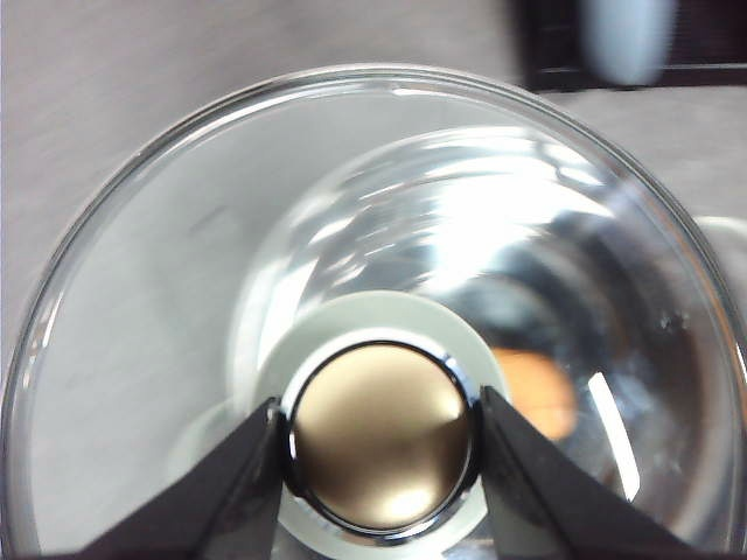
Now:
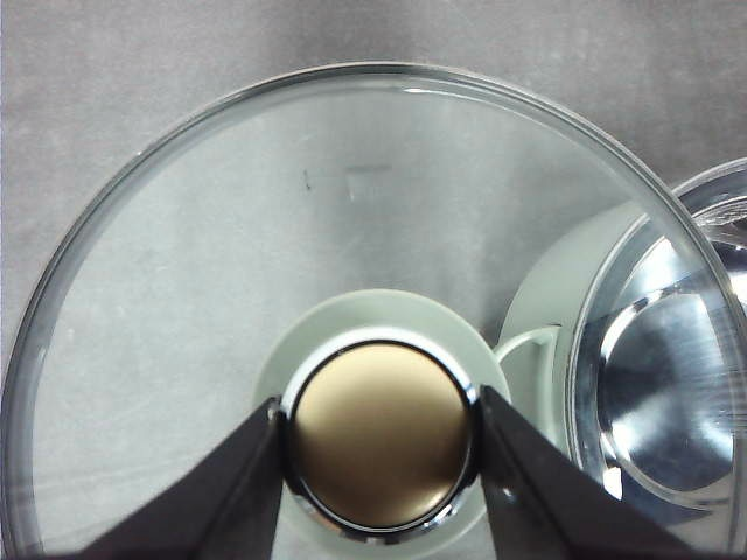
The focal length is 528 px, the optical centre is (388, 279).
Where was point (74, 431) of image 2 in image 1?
out of view
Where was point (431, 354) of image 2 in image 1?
moved
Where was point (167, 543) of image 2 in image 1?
on the gripper
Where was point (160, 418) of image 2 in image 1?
out of view
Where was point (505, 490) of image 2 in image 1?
on the gripper
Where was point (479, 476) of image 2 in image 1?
on the gripper
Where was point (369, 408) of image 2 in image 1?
moved
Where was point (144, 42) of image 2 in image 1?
out of view
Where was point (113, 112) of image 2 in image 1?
out of view
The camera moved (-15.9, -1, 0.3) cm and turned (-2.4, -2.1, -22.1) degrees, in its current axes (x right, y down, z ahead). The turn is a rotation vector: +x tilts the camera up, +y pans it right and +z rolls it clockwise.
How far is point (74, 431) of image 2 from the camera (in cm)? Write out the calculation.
Same point in image 1: out of view, so can't triangulate
Depth ≈ 35.7 cm
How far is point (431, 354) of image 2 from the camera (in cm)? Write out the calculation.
Same point in image 1: it moved, so can't triangulate
Depth ≈ 10.3 cm
